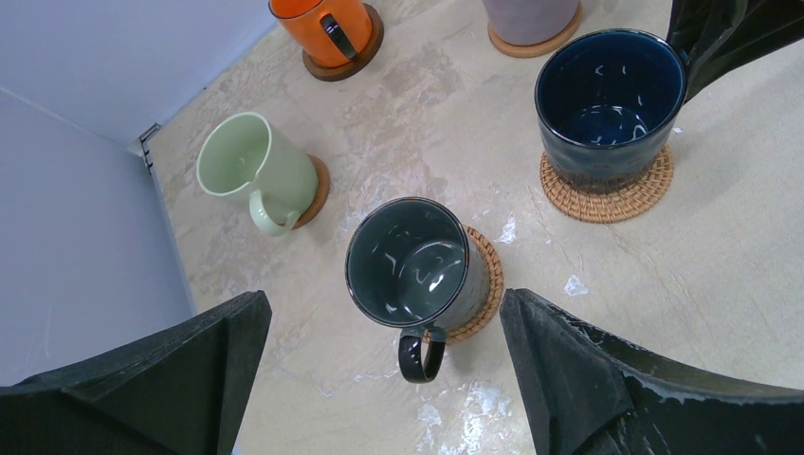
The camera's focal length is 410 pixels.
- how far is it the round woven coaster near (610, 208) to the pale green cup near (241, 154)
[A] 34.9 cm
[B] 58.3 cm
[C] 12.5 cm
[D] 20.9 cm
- A
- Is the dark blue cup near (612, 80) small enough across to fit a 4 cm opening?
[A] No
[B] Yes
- A
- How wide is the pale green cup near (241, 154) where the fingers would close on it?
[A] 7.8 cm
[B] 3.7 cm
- A
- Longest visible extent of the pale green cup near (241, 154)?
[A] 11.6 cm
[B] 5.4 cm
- A
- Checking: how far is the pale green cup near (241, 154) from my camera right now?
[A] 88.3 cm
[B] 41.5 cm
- B
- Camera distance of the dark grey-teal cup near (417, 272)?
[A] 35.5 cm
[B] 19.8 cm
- A
